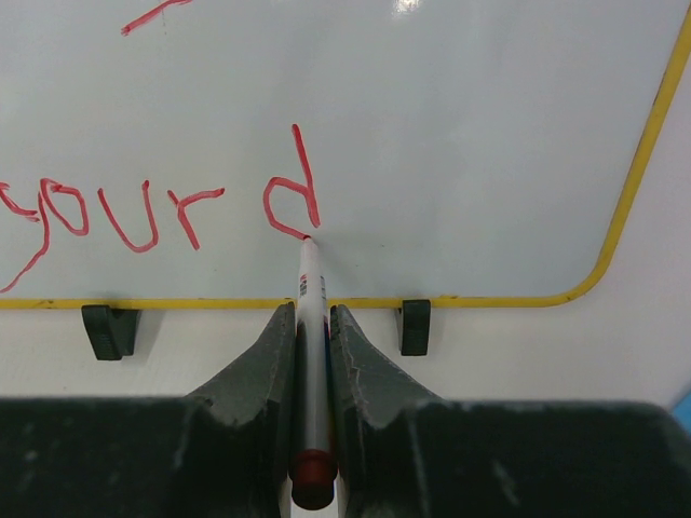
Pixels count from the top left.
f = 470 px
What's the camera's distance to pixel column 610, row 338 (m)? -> I'd say 0.257 m.
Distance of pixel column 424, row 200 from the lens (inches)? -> Its depth is about 8.4 in.
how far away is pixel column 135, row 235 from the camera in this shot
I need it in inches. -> 8.6 in.
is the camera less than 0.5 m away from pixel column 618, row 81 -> yep
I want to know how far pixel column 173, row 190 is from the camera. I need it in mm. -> Estimated at 207 mm.
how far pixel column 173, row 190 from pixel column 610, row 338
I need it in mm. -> It's about 237 mm.
